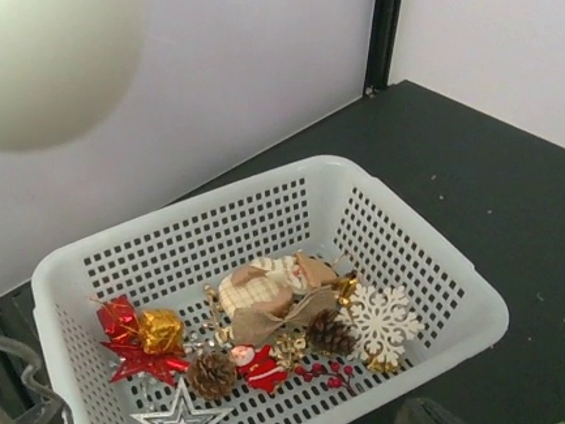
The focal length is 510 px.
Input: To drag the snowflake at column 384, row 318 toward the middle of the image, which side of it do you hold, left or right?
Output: left
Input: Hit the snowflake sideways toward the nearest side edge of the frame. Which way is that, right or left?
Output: right
